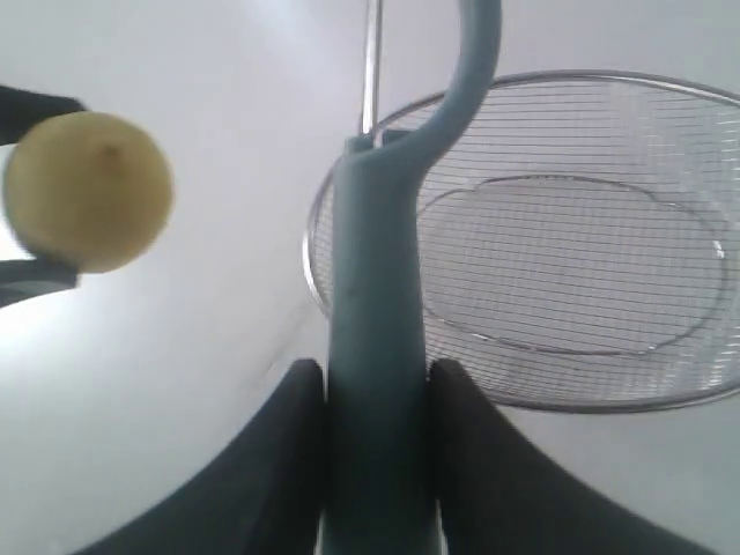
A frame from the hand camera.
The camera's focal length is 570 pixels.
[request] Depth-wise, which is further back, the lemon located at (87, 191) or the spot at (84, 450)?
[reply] I'd go with the spot at (84, 450).
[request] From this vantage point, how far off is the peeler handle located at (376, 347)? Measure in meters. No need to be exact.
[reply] About 0.10 m.
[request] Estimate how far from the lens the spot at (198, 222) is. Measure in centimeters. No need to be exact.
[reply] The spot at (198, 222) sits about 54 cm away.
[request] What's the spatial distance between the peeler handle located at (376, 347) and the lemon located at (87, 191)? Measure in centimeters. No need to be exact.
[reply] About 14 cm apart.
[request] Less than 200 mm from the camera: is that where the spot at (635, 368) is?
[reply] no
